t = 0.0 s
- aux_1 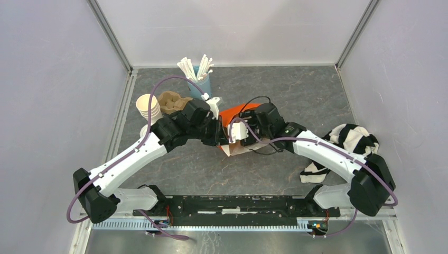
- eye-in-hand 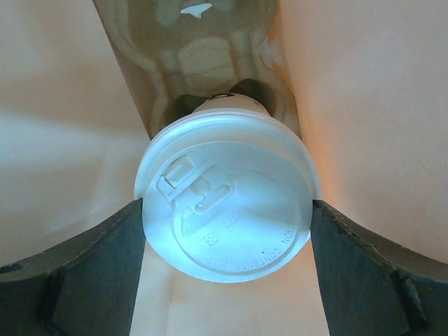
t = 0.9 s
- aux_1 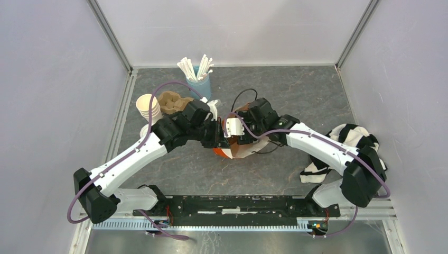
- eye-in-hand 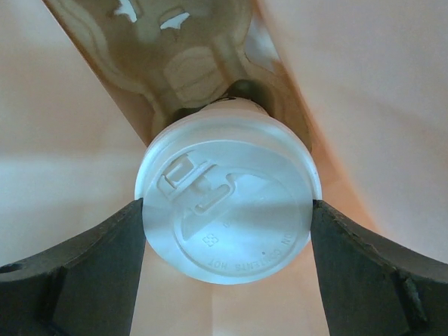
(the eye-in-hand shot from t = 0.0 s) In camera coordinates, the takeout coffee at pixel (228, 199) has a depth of 13.4 cm.
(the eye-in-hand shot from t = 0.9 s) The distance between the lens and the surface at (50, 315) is 6.7 cm.
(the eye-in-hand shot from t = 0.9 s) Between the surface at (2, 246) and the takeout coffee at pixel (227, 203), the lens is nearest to the takeout coffee at pixel (227, 203).
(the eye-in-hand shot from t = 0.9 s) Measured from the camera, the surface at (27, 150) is 21.9 cm away.
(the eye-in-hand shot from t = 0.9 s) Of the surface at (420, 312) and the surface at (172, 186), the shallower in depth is the surface at (420, 312).
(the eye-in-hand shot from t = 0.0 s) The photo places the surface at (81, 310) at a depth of 8.1 cm.
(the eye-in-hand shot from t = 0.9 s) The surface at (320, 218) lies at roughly 12.6 cm from the camera.
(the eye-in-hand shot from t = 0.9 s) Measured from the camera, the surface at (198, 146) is 12.6 cm away.
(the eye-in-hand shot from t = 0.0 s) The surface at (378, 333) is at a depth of 7.7 cm.
